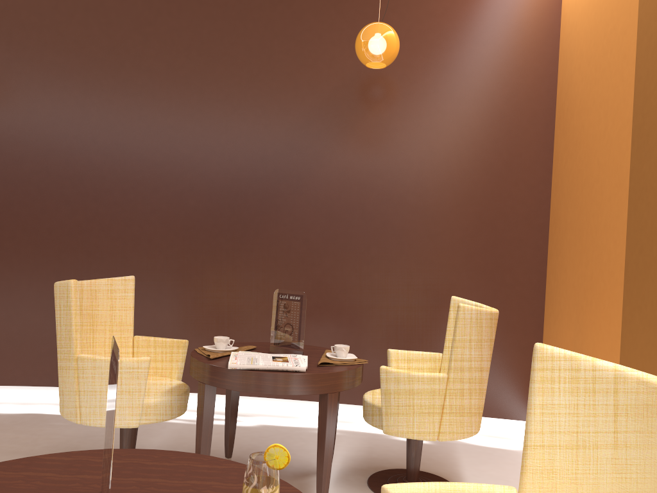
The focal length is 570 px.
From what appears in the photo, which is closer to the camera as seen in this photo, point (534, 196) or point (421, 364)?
point (421, 364)

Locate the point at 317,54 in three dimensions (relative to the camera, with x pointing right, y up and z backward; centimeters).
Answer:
(-8, 148, -439)

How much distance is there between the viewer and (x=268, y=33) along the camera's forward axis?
14.5ft

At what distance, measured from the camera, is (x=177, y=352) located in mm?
3201

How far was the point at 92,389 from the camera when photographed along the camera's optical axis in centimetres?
260

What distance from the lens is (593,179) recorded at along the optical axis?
322 centimetres

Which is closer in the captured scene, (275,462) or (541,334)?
(275,462)

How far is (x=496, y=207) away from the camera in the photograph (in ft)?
13.9

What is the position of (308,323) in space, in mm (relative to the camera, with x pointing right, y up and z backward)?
(-154, -586, -4345)

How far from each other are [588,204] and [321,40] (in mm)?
2343

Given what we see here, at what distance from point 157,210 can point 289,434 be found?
194cm

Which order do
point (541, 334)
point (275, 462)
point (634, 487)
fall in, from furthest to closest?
point (541, 334)
point (634, 487)
point (275, 462)

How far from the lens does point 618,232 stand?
2.77 metres

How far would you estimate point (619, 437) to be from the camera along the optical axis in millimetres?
1204

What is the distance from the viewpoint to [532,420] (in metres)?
1.33

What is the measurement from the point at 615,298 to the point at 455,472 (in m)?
1.36

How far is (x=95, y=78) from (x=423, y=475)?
3625mm

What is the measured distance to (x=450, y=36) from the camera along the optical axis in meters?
4.31

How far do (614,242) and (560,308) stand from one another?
1023 mm

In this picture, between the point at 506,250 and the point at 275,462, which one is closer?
the point at 275,462

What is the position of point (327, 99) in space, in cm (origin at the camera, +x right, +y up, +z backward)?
(-1, 113, -438)

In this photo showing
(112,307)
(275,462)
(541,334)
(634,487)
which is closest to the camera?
(275,462)

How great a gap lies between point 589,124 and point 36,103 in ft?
12.6
